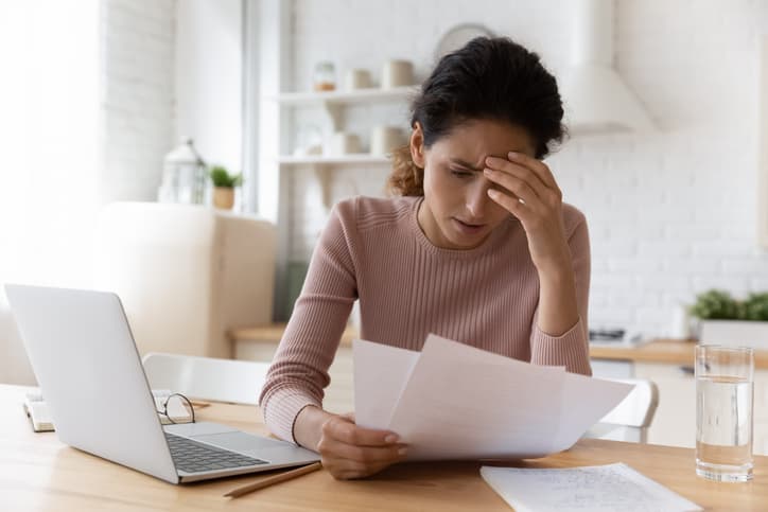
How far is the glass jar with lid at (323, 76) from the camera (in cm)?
382.8
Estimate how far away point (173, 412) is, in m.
1.425
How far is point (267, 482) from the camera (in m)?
1.007
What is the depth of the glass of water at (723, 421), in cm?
101.9
